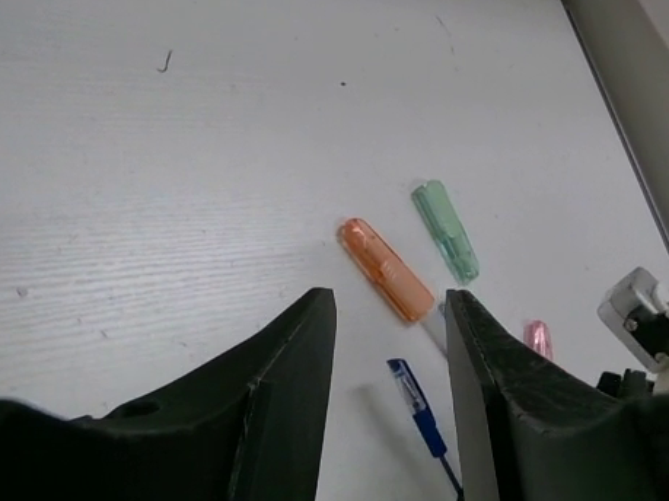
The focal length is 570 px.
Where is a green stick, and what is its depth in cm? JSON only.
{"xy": [446, 230], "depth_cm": 44.3}
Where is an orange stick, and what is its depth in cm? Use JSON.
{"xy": [385, 270], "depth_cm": 39.2}
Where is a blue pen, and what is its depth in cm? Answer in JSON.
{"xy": [419, 412], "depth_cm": 38.0}
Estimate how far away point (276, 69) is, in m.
0.412
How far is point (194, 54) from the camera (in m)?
0.373
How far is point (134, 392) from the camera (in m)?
0.282
